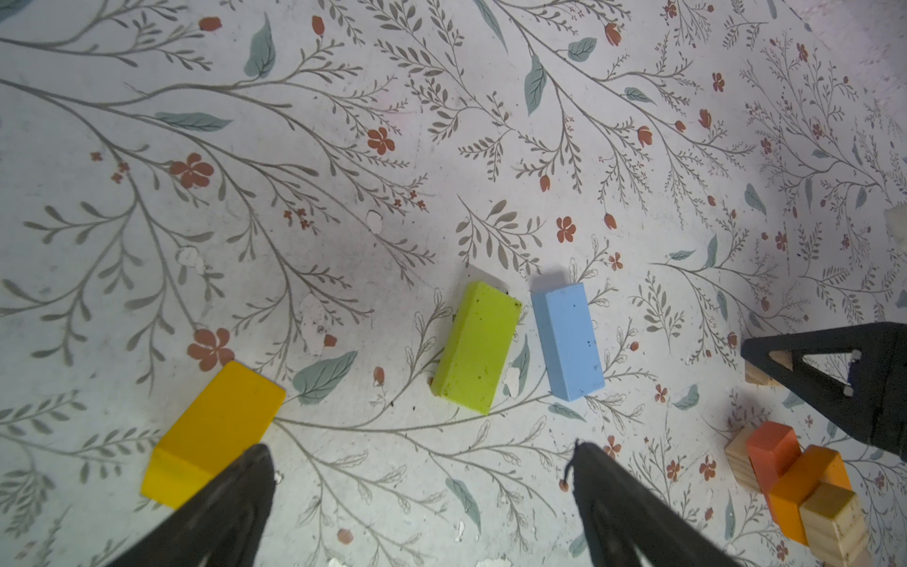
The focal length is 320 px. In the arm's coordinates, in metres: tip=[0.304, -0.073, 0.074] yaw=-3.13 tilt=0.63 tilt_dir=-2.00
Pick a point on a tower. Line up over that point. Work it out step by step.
Tower: pixel (795, 485)
Where the gripper would land: (381, 401)
Offset right in the image ≈ 0.257 m
Offset up in the image ≈ -0.061 m
Image right, in the arm's axes = (cos(yaw), sin(yaw)) = (cos(-3.13), sin(-3.13)) = (-1.000, -0.012)
Image up, in the arm's axes = (-sin(yaw), cos(yaw)) = (0.012, -1.000)
Move = offset right · image right + offset up · image up = 0.257 · (-1.000, -0.012) + (-0.061) · (0.012, -1.000) = (-0.258, 0.058) m
New position = tip + move = (0.304, -0.073) + (-0.258, 0.058) = (0.046, -0.015) m
Distance to move = √((-0.258)² + 0.058²) = 0.264 m
Lined up already (within 0.02 m)? 0.264 ≥ 0.02, so no
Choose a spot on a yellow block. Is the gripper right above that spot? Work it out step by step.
Yellow block: pixel (216, 426)
Where the gripper would land: (381, 401)
Offset right in the image ≈ -0.068 m
Offset up in the image ≈ 0.001 m
Image right, in the arm's axes = (cos(yaw), sin(yaw)) = (cos(-3.13), sin(-3.13)) = (-1.000, -0.012)
Image up, in the arm's axes = (-sin(yaw), cos(yaw)) = (0.012, -1.000)
Move = offset right · image right + offset up · image up = -0.068 · (-1.000, -0.012) + 0.001 · (0.012, -1.000) = (0.068, 0.000) m
New position = tip + move = (0.304, -0.073) + (0.068, 0.000) = (0.372, -0.073) m
Distance to move = √(0.068² + 0.000²) = 0.068 m
Lined up (within 0.02 m)? 0.068 ≥ 0.02, so no
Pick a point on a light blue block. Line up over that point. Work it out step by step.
Light blue block: pixel (567, 341)
Where the gripper would land: (381, 401)
Offset right in the image ≈ 0.106 m
Offset up in the image ≈ 0.026 m
Image right, in the arm's axes = (cos(yaw), sin(yaw)) = (cos(-3.13), sin(-3.13)) = (-1.000, -0.012)
Image up, in the arm's axes = (-sin(yaw), cos(yaw)) = (0.012, -1.000)
Move = offset right · image right + offset up · image up = 0.106 · (-1.000, -0.012) + 0.026 · (0.012, -1.000) = (-0.106, -0.027) m
New position = tip + move = (0.304, -0.073) + (-0.106, -0.027) = (0.198, -0.100) m
Distance to move = √((-0.106)² + (-0.027)²) = 0.109 m
Lined up already (within 0.02 m)? 0.109 ≥ 0.02, so no
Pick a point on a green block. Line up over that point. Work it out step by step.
Green block: pixel (476, 346)
Where the gripper would land: (381, 401)
Offset right in the image ≈ 0.047 m
Offset up in the image ≈ 0.025 m
Image right, in the arm's axes = (cos(yaw), sin(yaw)) = (cos(-3.13), sin(-3.13)) = (-1.000, -0.012)
Image up, in the arm's axes = (-sin(yaw), cos(yaw)) = (0.012, -1.000)
Move = offset right · image right + offset up · image up = 0.047 · (-1.000, -0.012) + 0.025 · (0.012, -1.000) = (-0.047, -0.026) m
New position = tip + move = (0.304, -0.073) + (-0.047, -0.026) = (0.257, -0.099) m
Distance to move = √((-0.047)² + (-0.026)²) = 0.054 m
Lined up already (within 0.02 m)? 0.054 ≥ 0.02, so no
